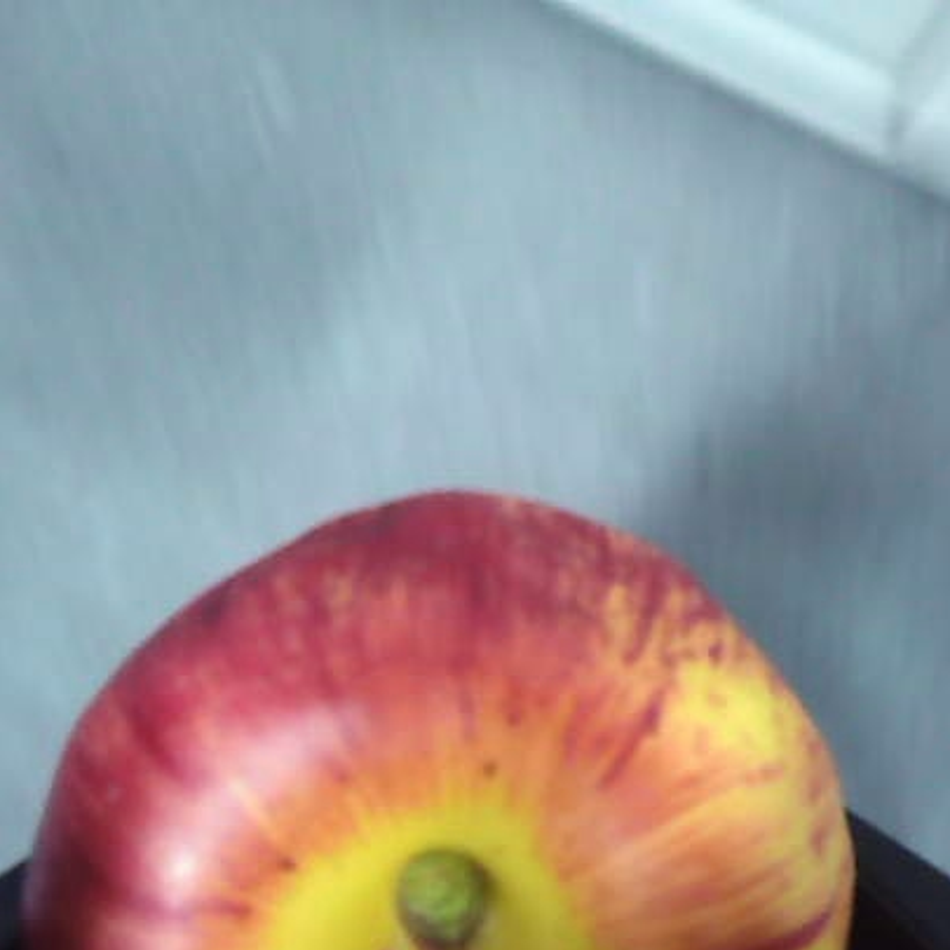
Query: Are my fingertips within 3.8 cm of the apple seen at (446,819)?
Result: No.
